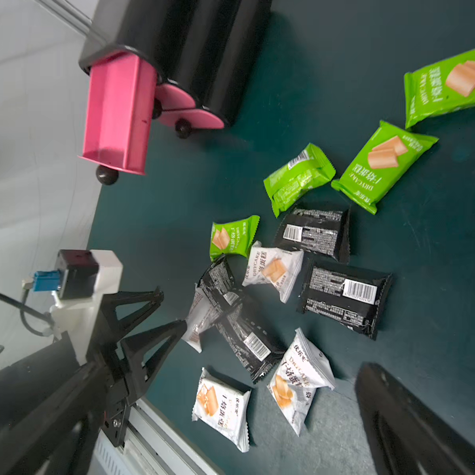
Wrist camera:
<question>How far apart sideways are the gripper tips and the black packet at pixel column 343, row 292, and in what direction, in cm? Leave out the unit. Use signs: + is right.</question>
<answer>11.0</answer>
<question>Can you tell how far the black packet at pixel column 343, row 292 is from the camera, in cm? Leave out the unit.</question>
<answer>25.2</answer>
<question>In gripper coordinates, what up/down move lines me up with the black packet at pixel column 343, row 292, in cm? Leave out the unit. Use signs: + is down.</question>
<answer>7.2</answer>
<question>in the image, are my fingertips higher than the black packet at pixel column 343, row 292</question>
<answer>no</answer>
